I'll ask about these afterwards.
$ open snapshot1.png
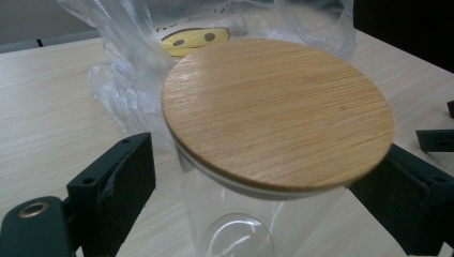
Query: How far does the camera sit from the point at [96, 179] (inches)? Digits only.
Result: 2.4
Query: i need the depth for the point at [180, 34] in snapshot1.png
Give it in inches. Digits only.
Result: 14.4
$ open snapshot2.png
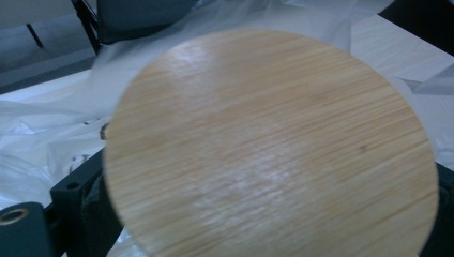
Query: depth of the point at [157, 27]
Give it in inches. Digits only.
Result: 30.0
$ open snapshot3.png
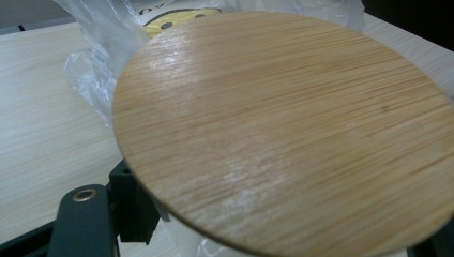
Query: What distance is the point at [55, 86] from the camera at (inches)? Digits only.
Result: 11.0
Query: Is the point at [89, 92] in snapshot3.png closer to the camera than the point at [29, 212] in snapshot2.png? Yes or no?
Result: no
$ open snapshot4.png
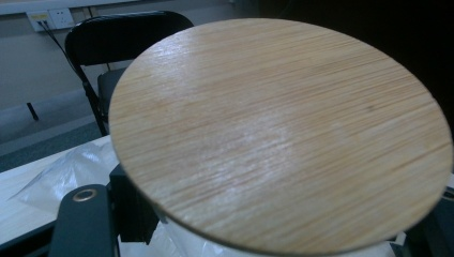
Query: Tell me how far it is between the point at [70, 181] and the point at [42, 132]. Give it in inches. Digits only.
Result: 57.9
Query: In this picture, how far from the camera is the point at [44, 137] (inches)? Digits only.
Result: 57.8
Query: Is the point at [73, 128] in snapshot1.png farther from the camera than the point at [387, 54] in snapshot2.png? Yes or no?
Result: no
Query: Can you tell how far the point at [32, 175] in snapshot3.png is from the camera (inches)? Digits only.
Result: 7.9
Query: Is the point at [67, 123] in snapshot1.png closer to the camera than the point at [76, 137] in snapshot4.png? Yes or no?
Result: yes
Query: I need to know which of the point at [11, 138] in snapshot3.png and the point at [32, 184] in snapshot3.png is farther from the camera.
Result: point at [11, 138] in snapshot3.png
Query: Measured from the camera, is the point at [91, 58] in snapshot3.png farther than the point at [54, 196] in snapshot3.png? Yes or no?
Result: yes
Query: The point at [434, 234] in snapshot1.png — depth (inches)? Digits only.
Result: 2.4
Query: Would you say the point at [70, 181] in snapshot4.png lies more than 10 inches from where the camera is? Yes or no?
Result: yes
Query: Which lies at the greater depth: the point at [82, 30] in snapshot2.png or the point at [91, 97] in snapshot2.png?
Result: point at [82, 30] in snapshot2.png
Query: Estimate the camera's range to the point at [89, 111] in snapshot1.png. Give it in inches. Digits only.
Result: 11.2
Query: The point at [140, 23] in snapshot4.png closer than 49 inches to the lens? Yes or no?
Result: yes
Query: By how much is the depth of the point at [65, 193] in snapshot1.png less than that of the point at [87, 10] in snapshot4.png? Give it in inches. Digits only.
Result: 40.4
